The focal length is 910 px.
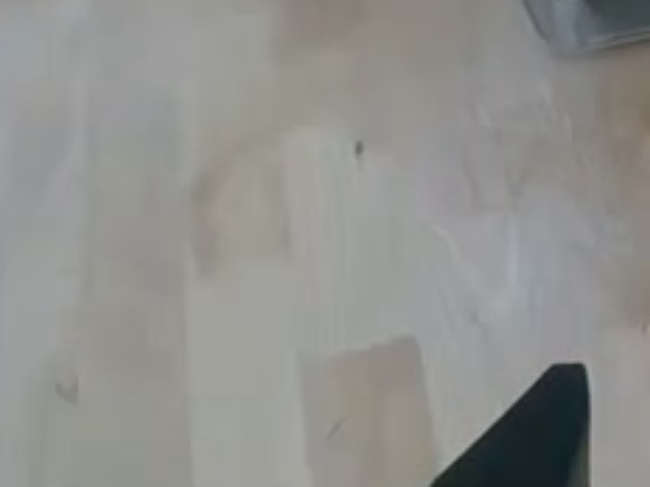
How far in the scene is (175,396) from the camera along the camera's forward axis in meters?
0.382

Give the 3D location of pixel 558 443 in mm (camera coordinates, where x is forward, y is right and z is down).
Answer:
(80, 21, 18)

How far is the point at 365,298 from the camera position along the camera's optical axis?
36.9 cm

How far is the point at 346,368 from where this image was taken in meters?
0.358

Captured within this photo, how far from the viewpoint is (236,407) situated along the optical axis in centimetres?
36.9

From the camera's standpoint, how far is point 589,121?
0.365 metres

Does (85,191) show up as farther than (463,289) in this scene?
Yes

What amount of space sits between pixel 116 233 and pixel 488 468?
371mm

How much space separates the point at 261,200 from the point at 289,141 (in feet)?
0.099

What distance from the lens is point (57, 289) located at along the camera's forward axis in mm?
430

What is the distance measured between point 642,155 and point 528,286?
7.2cm

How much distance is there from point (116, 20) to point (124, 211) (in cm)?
11.7

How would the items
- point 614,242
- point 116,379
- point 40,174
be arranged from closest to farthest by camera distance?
point 614,242 → point 116,379 → point 40,174

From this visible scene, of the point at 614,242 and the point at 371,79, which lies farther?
the point at 371,79

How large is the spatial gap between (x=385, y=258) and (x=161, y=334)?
97 millimetres

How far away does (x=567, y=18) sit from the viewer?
1.252 feet

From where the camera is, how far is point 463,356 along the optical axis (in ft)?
1.119

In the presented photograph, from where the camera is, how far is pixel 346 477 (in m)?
0.338

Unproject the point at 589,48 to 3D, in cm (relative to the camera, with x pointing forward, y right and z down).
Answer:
(38.1, 11.4, -8.5)

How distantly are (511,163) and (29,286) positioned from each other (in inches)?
8.54

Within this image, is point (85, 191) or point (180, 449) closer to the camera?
point (180, 449)

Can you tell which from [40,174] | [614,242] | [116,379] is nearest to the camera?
[614,242]

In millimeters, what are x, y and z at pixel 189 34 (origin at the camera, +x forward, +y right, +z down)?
(474, -63, -103)
